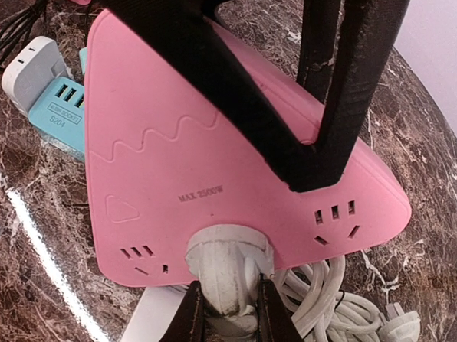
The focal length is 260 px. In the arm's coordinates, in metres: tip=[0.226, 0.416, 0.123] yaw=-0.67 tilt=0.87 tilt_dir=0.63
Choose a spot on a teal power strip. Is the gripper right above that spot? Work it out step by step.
Teal power strip: at (57, 112)
Spot straight below the gripper: (232, 291)
Gap right in the picture ~ -0.118 m
Gap up in the picture ~ 0.110 m
Picture right, in the arm's axes = (cos(yaw), sin(yaw)) = (cos(-0.67), sin(-0.67)) = (0.784, -0.621)
Picture up, in the arm's axes = (-sin(yaw), cos(yaw)) = (0.621, 0.784)
Move = gap right * picture right + gap up * picture up = -0.118 * (0.784, -0.621) + 0.110 * (0.621, 0.784) = (-0.024, 0.160) m
Goal = tip + move = (0.226, 0.416) + (-0.024, 0.160) = (0.202, 0.576) m
Length of the move = sqrt((-0.024)**2 + 0.160**2) = 0.162 m
Lined up (within 0.02 m)? 0.162 >= 0.02, so no
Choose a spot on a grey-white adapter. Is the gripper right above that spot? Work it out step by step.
Grey-white adapter: at (40, 63)
Spot straight below the gripper: (232, 291)
Gap right in the picture ~ -0.136 m
Gap up in the picture ~ 0.140 m
Picture right, in the arm's axes = (cos(yaw), sin(yaw)) = (cos(-0.67), sin(-0.67)) = (0.784, -0.621)
Picture up, in the arm's axes = (-sin(yaw), cos(yaw)) = (0.621, 0.784)
Move = gap right * picture right + gap up * picture up = -0.136 * (0.784, -0.621) + 0.140 * (0.621, 0.784) = (-0.020, 0.194) m
Goal = tip + move = (0.226, 0.416) + (-0.020, 0.194) = (0.206, 0.610) m
Length of the move = sqrt((-0.020)**2 + 0.194**2) = 0.195 m
Lined up (within 0.02 m)? 0.195 >= 0.02, so no
